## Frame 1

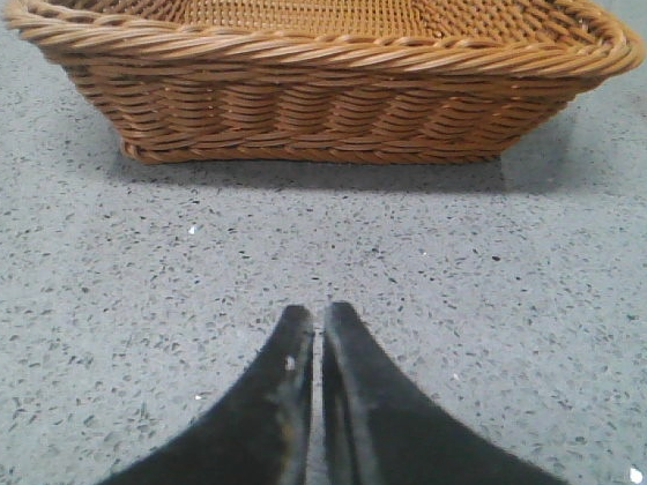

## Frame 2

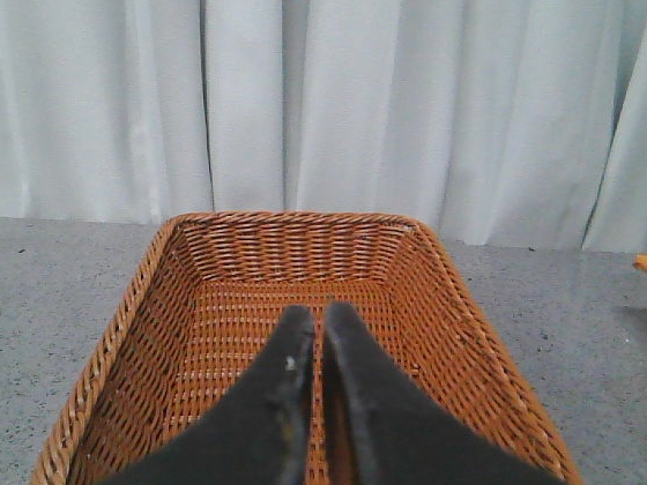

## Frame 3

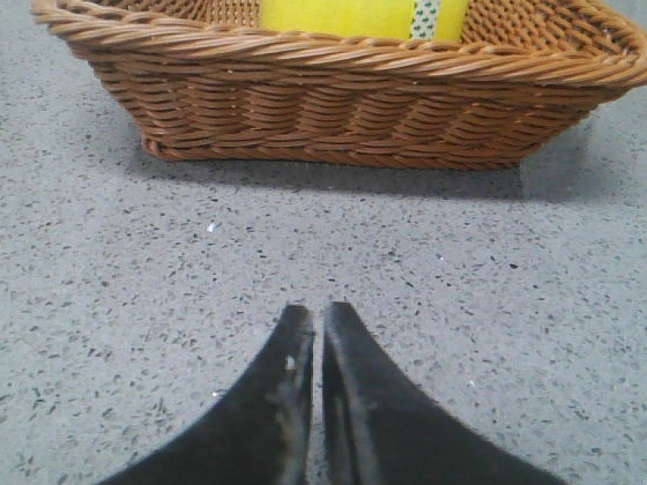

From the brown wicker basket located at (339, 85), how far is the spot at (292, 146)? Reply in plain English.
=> Roughly 4.5 cm.
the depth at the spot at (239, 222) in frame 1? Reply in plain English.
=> The camera is 21.9 cm from the spot at (239, 222) in frame 1.
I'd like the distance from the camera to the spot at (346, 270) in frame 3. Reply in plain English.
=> 20.3 cm, roughly.
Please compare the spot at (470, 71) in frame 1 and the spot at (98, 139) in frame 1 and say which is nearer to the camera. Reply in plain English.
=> That would be the spot at (470, 71) in frame 1.
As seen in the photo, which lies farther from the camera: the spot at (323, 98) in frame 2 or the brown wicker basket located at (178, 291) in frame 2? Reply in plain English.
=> The spot at (323, 98) in frame 2 sits farther back.
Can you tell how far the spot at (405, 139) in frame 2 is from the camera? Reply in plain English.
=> I'd estimate 61.9 cm.
